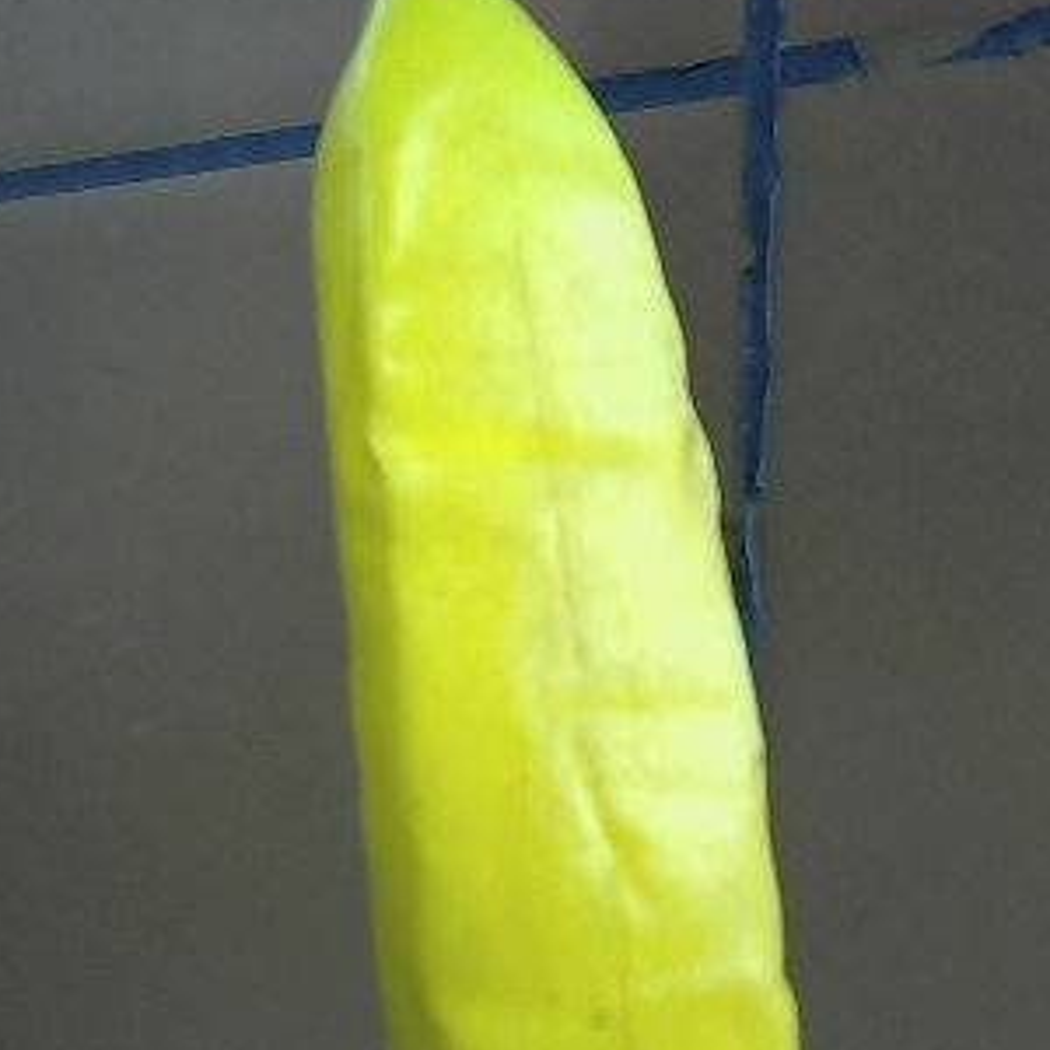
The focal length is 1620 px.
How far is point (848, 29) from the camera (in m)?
0.380
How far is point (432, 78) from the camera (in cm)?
13.7
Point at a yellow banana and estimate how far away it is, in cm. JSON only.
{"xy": [593, 1016], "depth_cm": 11.9}
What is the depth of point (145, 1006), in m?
0.448
